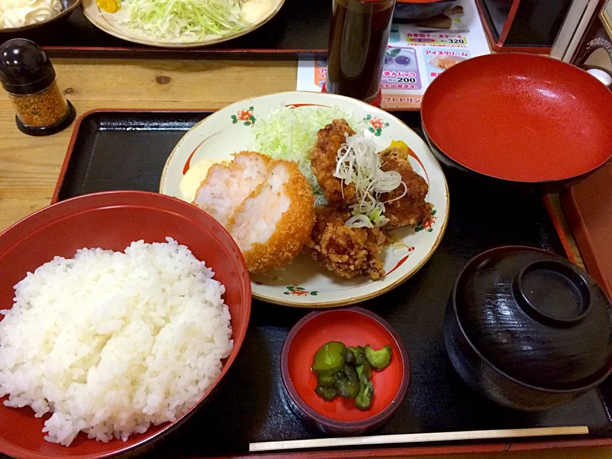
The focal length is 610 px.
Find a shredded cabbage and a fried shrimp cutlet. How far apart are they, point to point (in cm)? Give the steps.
Shredded cabbage: at (296, 137), depth ≈ 52.8 cm
Fried shrimp cutlet: at (274, 218), depth ≈ 44.2 cm
Difference across the image ≈ 7.3 cm
Depth difference = 52.8 - 44.2 = 8.6 cm
Distance = sqrt(difference across the image^2 + depth difference^2) = sqrt(7.3^2 + 8.6^2) = 11.3 cm
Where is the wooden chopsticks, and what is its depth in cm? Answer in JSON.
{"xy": [417, 438], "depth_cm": 38.5}
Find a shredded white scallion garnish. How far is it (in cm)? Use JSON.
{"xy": [366, 180], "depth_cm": 47.2}
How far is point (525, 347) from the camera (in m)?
0.35
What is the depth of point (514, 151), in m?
0.51
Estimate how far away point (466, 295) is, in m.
0.38
